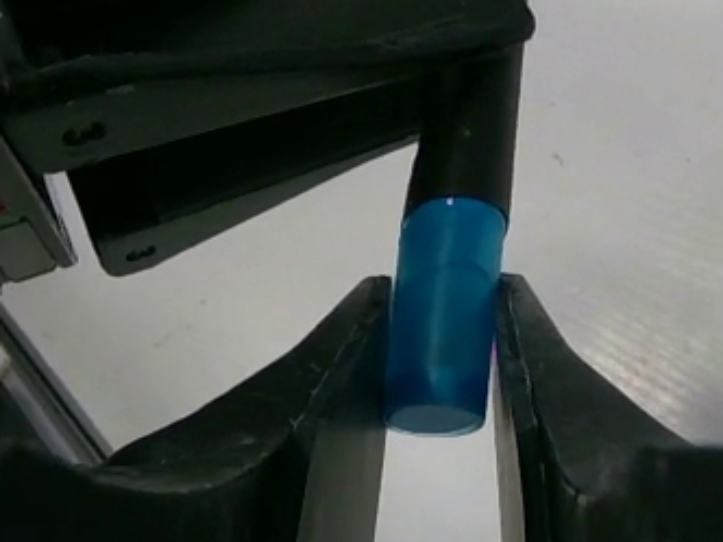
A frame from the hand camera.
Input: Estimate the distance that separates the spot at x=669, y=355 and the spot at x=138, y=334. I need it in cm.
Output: About 31.5 cm apart.
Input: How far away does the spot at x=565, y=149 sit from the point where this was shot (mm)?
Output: Depth: 373 mm.
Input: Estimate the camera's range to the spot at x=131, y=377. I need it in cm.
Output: Somewhere near 50.1 cm.
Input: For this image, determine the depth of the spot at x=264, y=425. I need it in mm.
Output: Approximately 86 mm.
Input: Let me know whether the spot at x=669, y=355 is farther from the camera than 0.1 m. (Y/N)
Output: Y
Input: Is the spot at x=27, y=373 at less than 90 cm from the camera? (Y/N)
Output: Y
